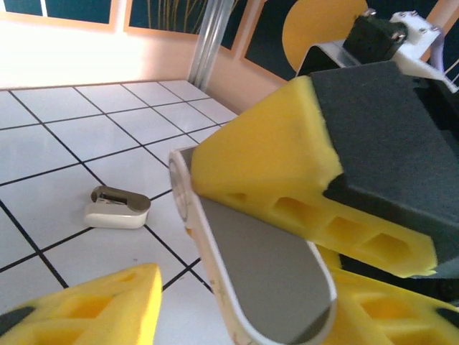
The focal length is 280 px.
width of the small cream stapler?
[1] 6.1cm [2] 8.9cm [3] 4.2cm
[3] 4.2cm
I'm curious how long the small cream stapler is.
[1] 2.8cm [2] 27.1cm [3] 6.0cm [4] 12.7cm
[3] 6.0cm
